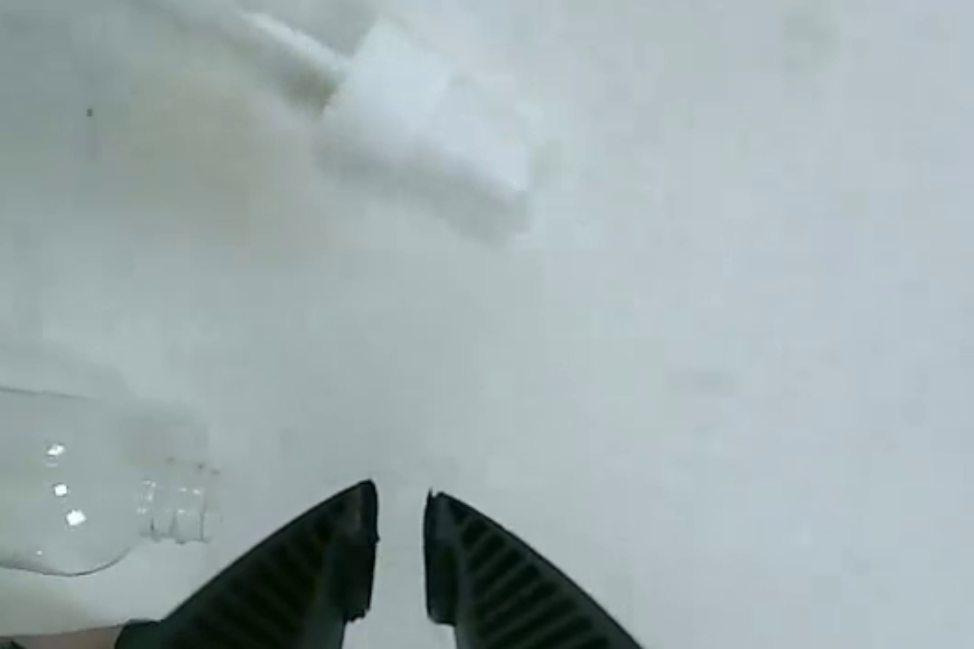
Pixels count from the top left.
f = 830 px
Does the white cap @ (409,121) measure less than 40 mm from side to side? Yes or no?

Yes.

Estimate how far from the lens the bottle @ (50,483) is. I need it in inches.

8.9 in.

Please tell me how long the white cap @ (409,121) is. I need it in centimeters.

4.4 cm.

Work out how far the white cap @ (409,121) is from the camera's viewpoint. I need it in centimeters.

17.0 cm.

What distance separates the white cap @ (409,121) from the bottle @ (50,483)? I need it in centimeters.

13.7 cm.

